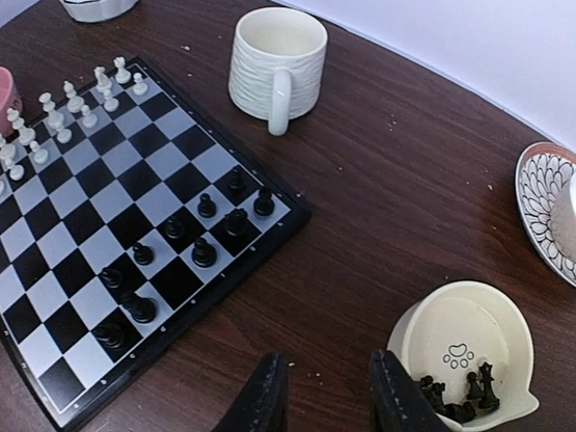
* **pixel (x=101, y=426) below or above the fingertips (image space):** Below
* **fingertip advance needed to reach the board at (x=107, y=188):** 18.1 centimeters
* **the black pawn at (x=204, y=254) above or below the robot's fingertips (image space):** Above
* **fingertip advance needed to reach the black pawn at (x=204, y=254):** 14.8 centimeters
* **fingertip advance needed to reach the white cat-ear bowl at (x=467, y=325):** 13.8 centimeters
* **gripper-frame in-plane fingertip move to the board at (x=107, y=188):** 19.2 centimeters left, then 2.8 centimeters down
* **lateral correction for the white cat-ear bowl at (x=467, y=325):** Right
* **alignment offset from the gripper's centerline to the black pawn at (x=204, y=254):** 9.3 centimeters left, then 6.8 centimeters down
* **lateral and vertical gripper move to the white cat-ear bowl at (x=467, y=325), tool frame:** 12.4 centimeters right, then 14.1 centimeters down
